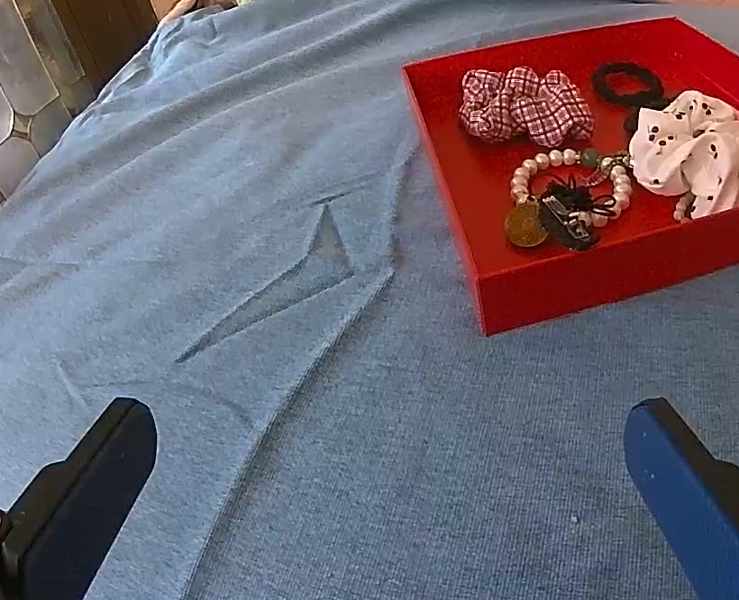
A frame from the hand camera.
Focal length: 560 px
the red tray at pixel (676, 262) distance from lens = 21.8 cm
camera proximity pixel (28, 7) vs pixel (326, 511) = pixel (326, 511)
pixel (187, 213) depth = 36.7 cm
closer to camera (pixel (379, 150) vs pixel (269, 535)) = pixel (269, 535)
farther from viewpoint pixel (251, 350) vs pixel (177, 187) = pixel (177, 187)
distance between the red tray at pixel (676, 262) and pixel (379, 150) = 21.7 cm
